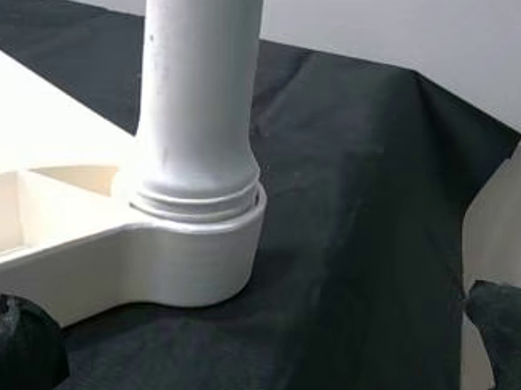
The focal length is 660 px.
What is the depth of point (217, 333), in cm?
23.7
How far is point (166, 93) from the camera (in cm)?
20.9
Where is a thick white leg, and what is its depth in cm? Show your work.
Pixel: (195, 169)
Opposite edges: (145, 39), (256, 46)
Apparent span = sqrt((256 - 145)^2 + (46 - 39)^2) = 111 px
True span: about 3.5 cm
Depth = focal length * true span / apparent span = 660 * 3.5 / 111 = 20.8 cm
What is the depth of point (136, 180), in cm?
22.6
